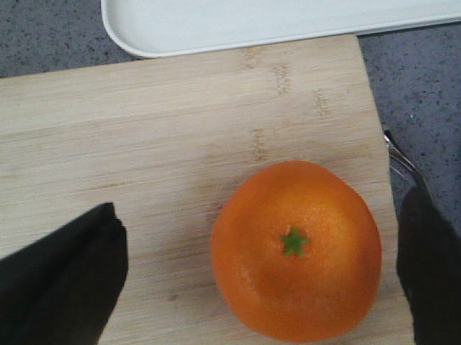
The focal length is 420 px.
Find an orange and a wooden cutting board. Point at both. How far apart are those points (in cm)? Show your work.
Orange: pixel (297, 245), depth: about 15.9 cm
Wooden cutting board: pixel (159, 137), depth: about 22.8 cm
Difference in the image plane: about 8.3 cm
Depth difference = 22.8 - 15.9 = 6.9 cm
Distance = sqrt(difference in the image plane^2 + depth difference^2) = sqrt(8.3^2 + 6.9^2) = 10.8 cm
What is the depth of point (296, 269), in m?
0.158
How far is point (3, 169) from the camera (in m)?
0.220
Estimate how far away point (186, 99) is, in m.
0.235
